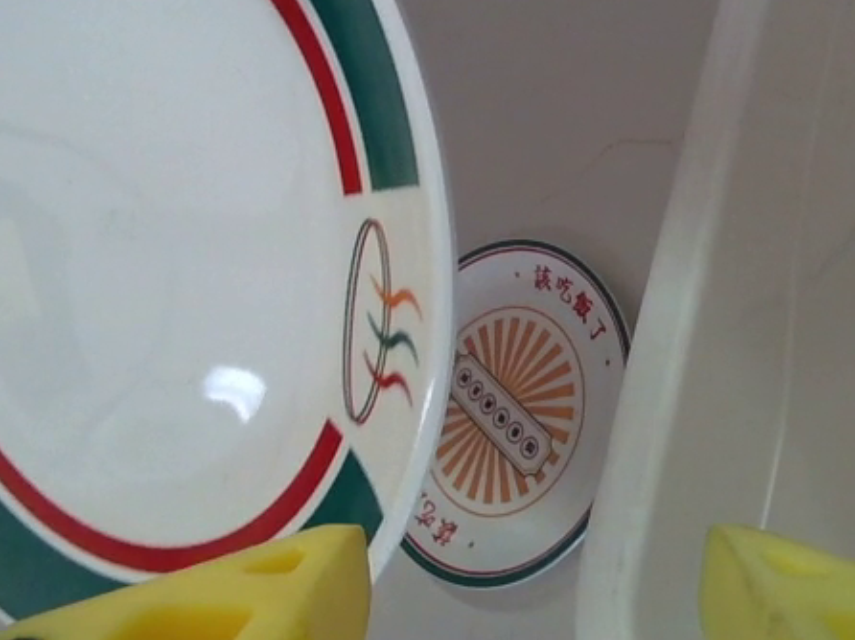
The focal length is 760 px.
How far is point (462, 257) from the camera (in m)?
0.438
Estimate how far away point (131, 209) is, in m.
0.156
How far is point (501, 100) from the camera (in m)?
0.478
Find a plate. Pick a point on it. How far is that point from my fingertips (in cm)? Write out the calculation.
Where the fingertips would meet: pixel (536, 562), depth: about 9.4 cm
Plate: pixel (510, 489), depth: about 38.1 cm
Ahead = object depth - fingertip depth = 38.1 - 9.4 = 28.7 cm
Right of the fingertips: about -0.9 cm
Down from the fingertips: about 6.6 cm
Total distance = sqrt(ahead^2 + right^2 + down^2) = sqrt(28.7^2 + (-0.9)^2 + 6.6^2) = 29.5 cm
